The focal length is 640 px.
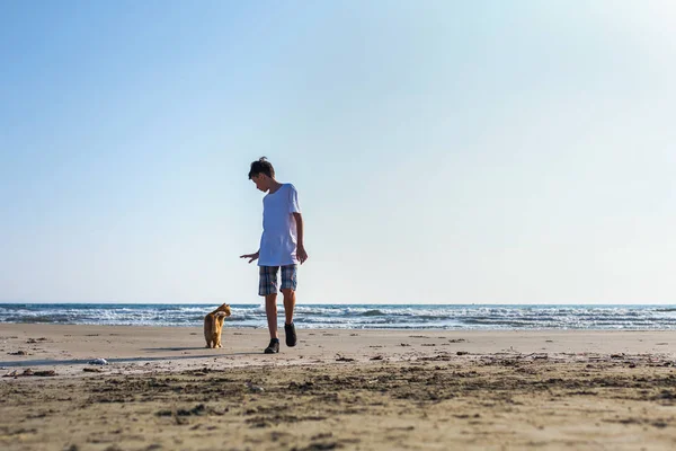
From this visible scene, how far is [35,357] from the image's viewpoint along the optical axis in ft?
20.3

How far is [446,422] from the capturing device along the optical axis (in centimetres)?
268

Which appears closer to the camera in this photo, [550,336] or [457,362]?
[457,362]

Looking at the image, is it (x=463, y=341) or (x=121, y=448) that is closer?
(x=121, y=448)

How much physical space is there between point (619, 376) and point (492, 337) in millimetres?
6029

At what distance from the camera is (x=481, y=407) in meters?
3.01

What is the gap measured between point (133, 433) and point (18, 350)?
17.1 ft

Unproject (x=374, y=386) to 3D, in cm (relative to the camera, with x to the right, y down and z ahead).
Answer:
(22, 96, 386)

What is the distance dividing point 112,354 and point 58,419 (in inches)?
152

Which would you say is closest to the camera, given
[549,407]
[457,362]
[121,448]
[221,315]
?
[121,448]

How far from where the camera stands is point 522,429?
8.30 feet

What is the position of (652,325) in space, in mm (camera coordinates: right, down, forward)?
(9216, 2918, 18812)

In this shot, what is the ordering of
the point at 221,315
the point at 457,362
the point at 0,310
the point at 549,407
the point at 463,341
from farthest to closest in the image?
1. the point at 0,310
2. the point at 463,341
3. the point at 221,315
4. the point at 457,362
5. the point at 549,407

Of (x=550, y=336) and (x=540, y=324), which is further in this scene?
(x=540, y=324)

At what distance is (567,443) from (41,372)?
399 centimetres

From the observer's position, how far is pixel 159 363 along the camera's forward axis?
565cm

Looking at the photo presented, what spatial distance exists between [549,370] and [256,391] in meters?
2.34

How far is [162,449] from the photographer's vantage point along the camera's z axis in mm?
2326

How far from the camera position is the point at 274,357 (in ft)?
19.8

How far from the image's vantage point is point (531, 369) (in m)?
4.87

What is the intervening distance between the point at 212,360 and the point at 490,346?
3.88 metres

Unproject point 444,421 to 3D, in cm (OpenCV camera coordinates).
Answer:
(45, 82, 270)

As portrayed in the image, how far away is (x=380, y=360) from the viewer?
600cm
